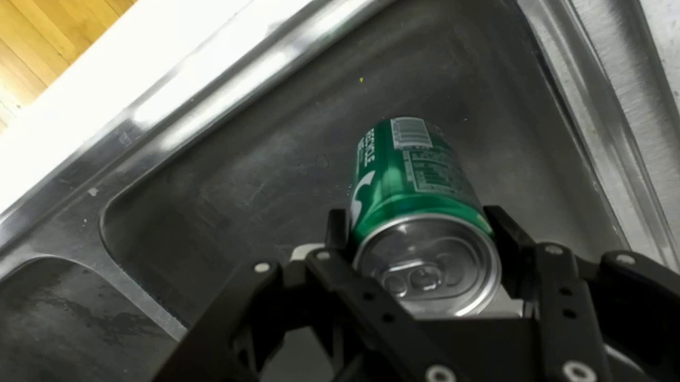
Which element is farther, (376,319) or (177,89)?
(177,89)

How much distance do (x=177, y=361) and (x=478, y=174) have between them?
36.6 cm

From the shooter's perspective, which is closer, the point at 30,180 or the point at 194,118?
the point at 194,118

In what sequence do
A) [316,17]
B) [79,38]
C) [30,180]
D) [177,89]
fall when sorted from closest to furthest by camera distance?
1. [316,17]
2. [177,89]
3. [30,180]
4. [79,38]

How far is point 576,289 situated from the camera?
9.4 centimetres

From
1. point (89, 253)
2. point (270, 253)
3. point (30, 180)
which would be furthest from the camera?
point (270, 253)

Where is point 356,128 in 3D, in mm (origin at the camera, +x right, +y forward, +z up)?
(13, 387, 59)

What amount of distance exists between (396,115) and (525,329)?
305 millimetres

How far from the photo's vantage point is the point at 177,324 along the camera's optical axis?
1.193 ft

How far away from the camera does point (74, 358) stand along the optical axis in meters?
0.60

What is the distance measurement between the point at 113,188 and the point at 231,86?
0.13 metres

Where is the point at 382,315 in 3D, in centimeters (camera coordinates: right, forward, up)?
(0.9, 8.6, -2.9)

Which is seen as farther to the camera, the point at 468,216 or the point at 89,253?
the point at 89,253

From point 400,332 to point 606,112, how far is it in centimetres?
22.4

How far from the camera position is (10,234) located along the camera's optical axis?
32.2cm

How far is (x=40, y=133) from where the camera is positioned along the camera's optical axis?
0.910 feet

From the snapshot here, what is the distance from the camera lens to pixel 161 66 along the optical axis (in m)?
0.24

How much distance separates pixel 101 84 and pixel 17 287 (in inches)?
18.17

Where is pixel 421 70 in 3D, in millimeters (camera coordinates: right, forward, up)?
(71, 354, 106)

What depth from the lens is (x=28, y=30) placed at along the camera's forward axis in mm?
1105

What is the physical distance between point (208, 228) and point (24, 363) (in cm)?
46.1

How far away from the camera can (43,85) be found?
1.18 metres

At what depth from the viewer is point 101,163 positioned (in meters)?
0.28
